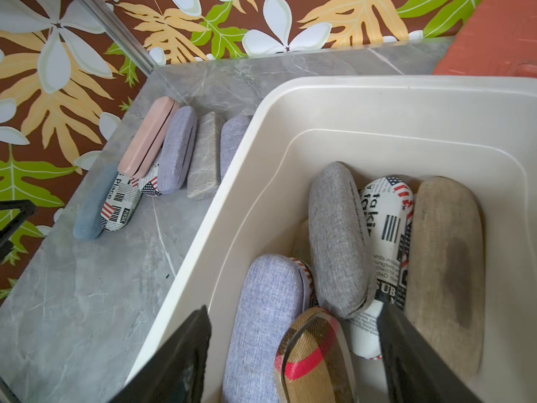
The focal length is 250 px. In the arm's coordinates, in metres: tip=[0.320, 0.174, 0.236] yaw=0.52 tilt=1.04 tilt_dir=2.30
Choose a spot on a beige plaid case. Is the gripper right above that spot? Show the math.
Beige plaid case: at (311, 360)
Where the gripper would land: (334, 332)
Offset right in the image: about -0.015 m
Offset up in the image: about -0.016 m
Image right, in the arm's axes = (cos(yaw), sin(yaw)) = (cos(0.52), sin(0.52)) = (0.868, 0.497)
Image up, in the arm's axes = (-sin(yaw), cos(yaw)) = (-0.497, 0.868)
Move = offset right * image right + offset up * image up = -0.015 * (0.868, 0.497) + (-0.016) * (-0.497, 0.868) = (-0.005, -0.021) m
Target = tip + move = (0.320, 0.174) + (-0.005, -0.021) = (0.315, 0.153) m
Distance to move = sqrt((-0.005)^2 + (-0.021)^2) = 0.022 m
Lined up (within 0.02 m)? 0.022 >= 0.02, so no
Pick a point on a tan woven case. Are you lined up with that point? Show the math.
Tan woven case: at (445, 268)
Where the gripper would land: (334, 332)
Offset right in the image: about 0.088 m
Offset up in the image: about 0.043 m
Image right, in the arm's axes = (cos(yaw), sin(yaw)) = (cos(0.52), sin(0.52)) = (0.868, 0.497)
Image up, in the arm's axes = (-sin(yaw), cos(yaw)) = (-0.497, 0.868)
Move = offset right * image right + offset up * image up = 0.088 * (0.868, 0.497) + 0.043 * (-0.497, 0.868) = (0.055, 0.081) m
Target = tip + move = (0.320, 0.174) + (0.055, 0.081) = (0.375, 0.255) m
Distance to move = sqrt(0.055^2 + 0.081^2) = 0.098 m
Lined up (within 0.02 m)? 0.098 >= 0.02, so no
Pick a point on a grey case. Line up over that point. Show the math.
Grey case: at (338, 238)
Where the gripper would land: (334, 332)
Offset right in the image: about 0.008 m
Offset up in the image: about 0.067 m
Image right, in the arm's axes = (cos(yaw), sin(yaw)) = (cos(0.52), sin(0.52)) = (0.868, 0.497)
Image up, in the arm's axes = (-sin(yaw), cos(yaw)) = (-0.497, 0.868)
Move = offset right * image right + offset up * image up = 0.008 * (0.868, 0.497) + 0.067 * (-0.497, 0.868) = (-0.026, 0.062) m
Target = tip + move = (0.320, 0.174) + (-0.026, 0.062) = (0.294, 0.236) m
Distance to move = sqrt((-0.026)^2 + 0.062^2) = 0.067 m
Lined up already (within 0.02 m)? 0.067 >= 0.02, so no
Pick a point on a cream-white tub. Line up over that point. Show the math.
Cream-white tub: at (430, 87)
Where the gripper would land: (334, 332)
Offset right in the image: about 0.092 m
Offset up in the image: about 0.143 m
Image right, in the arm's axes = (cos(yaw), sin(yaw)) = (cos(0.52), sin(0.52)) = (0.868, 0.497)
Image up, in the arm's axes = (-sin(yaw), cos(yaw)) = (-0.497, 0.868)
Move = offset right * image right + offset up * image up = 0.092 * (0.868, 0.497) + 0.143 * (-0.497, 0.868) = (0.009, 0.170) m
Target = tip + move = (0.320, 0.174) + (0.009, 0.170) = (0.329, 0.344) m
Distance to move = sqrt(0.009^2 + 0.170^2) = 0.170 m
Lined up already (within 0.02 m)? 0.170 >= 0.02, so no
